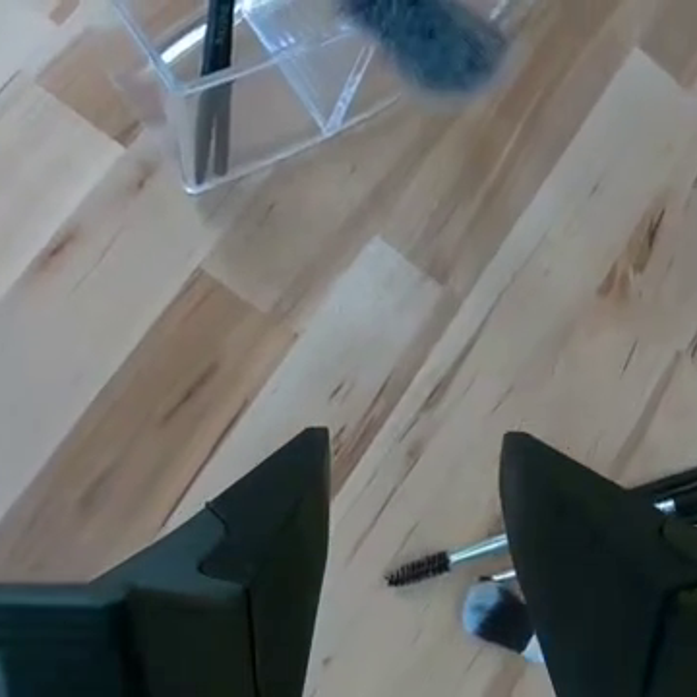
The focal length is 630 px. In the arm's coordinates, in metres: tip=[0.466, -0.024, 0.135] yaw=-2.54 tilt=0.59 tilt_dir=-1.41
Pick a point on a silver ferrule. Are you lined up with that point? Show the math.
Silver ferrule: at (479, 550)
Where the gripper would land: (307, 465)
Error right in the image ≈ 0.066 m
Error up in the image ≈ -0.032 m
Image right, in the arm's axes = (cos(yaw), sin(yaw)) = (cos(-2.54), sin(-2.54)) = (-0.824, -0.566)
Image up, in the arm's axes = (-sin(yaw), cos(yaw)) = (0.566, -0.824)
Move = error right × image right + error up × image up = 0.066 × (-0.824, -0.566) + (-0.032) × (0.566, -0.824) = (-0.072, -0.011) m
Goal = tip + move = (0.466, -0.024) + (-0.072, -0.011) = (0.394, -0.035) m
Distance to move = √((-0.072)² + (-0.011)²) = 0.073 m
Lined up (within 0.02 m)? 0.073 ≥ 0.02, so no
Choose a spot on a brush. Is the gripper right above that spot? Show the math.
Brush: at (446, 47)
Where the gripper would land: (307, 465)
Error right in the image ≈ 0.004 m
Error up in the image ≈ 0.078 m
Image right, in the arm's axes = (cos(yaw), sin(yaw)) = (cos(-2.54), sin(-2.54)) = (-0.824, -0.566)
Image up, in the arm's axes = (-sin(yaw), cos(yaw)) = (0.566, -0.824)
Move = error right × image right + error up × image up = 0.004 × (-0.824, -0.566) + 0.078 × (0.566, -0.824) = (0.041, -0.067) m
Goal = tip + move = (0.466, -0.024) + (0.041, -0.067) = (0.507, -0.091) m
Distance to move = √(0.041² + (-0.067)²) = 0.079 m
Lined up (within 0.02 m)? 0.079 ≥ 0.02, so no
